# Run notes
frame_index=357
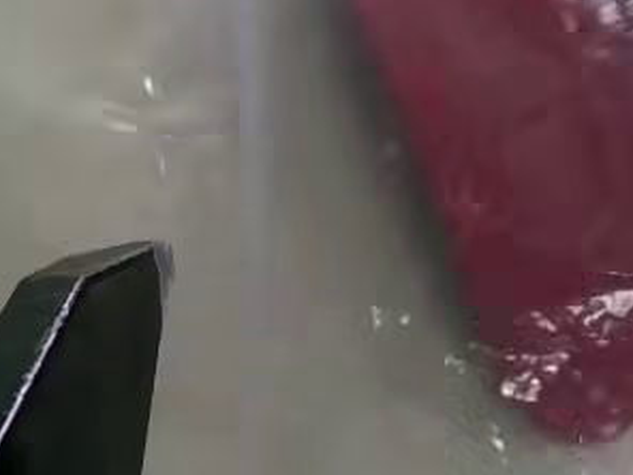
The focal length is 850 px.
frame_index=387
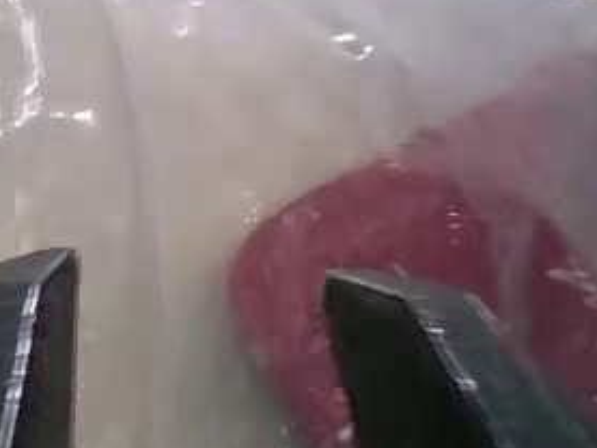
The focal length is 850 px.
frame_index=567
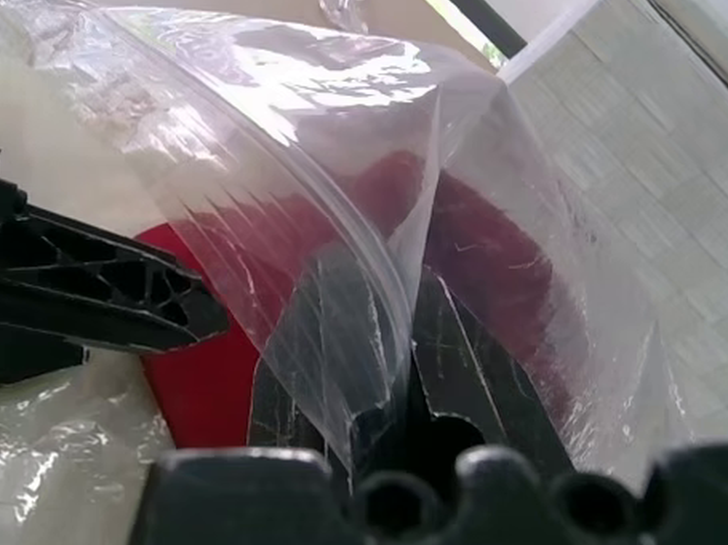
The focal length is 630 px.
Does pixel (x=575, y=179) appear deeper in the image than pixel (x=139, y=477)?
yes
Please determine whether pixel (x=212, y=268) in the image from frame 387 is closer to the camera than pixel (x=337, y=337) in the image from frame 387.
no
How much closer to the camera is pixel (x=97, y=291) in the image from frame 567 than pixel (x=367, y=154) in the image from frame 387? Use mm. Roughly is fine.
99 millimetres
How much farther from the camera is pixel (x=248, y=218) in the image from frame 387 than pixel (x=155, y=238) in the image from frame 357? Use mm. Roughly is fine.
96 millimetres
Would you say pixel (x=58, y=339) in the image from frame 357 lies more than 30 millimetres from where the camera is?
yes
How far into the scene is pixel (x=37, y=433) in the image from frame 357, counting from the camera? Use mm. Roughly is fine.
about 64 millimetres
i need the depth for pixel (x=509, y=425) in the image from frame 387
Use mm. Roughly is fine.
about 72 millimetres
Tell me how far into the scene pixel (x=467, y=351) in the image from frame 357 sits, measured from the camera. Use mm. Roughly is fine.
about 143 millimetres
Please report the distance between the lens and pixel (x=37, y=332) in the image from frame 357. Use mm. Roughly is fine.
about 70 millimetres
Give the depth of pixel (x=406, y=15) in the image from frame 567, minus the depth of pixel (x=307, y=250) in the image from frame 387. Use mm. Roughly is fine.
281 millimetres
